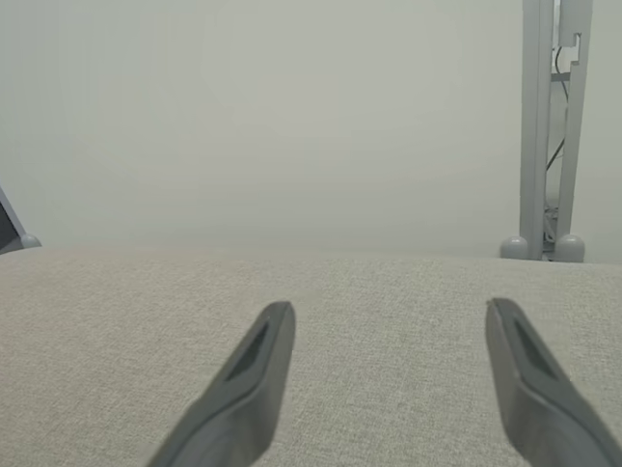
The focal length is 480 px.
How far back from the lens is the spot at pixel (405, 7)?
approx. 23.1 inches
How far back from the lens is the spot at pixel (354, 263)?
approx. 16.9 inches
How far back from the lens is the spot at pixel (57, 96)?
approx. 34.1 inches
How far back from the lens is the spot at pixel (110, 128)?
approx. 33.7 inches
